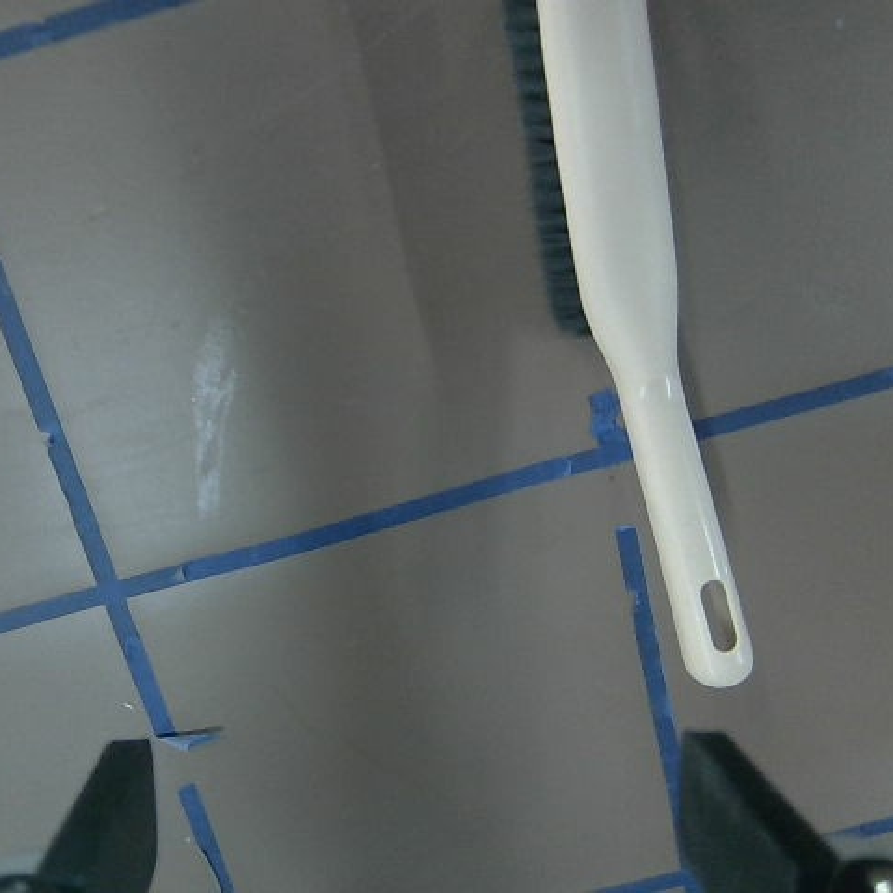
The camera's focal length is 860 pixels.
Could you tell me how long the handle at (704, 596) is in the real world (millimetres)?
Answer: ~121 millimetres.
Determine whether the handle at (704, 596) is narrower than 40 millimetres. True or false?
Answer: True.
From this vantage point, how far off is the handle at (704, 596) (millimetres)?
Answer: ~333 millimetres.
